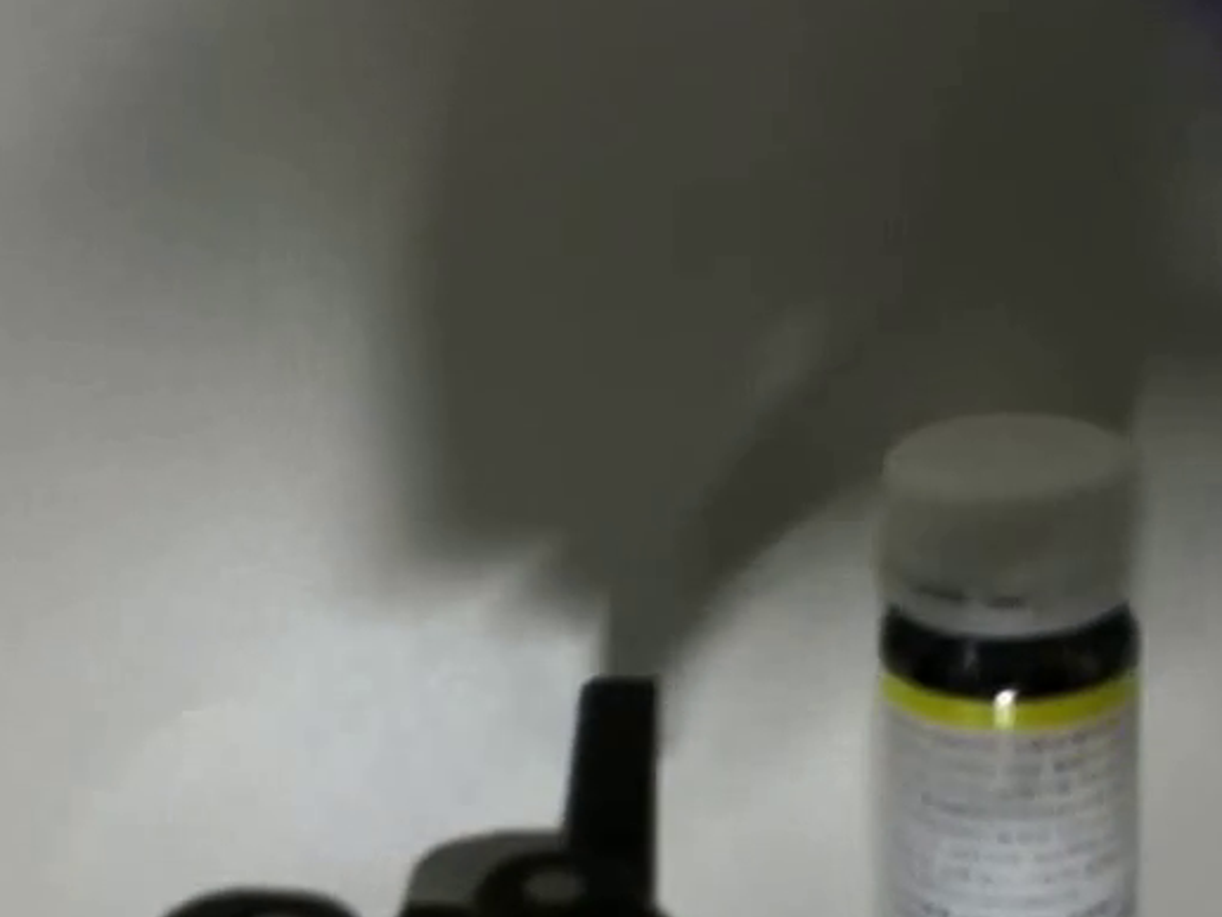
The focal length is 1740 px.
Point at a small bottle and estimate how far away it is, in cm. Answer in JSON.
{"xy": [1007, 764], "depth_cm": 15.6}
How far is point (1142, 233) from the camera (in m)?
0.160
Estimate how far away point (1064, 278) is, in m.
0.162
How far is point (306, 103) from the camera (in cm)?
15.1
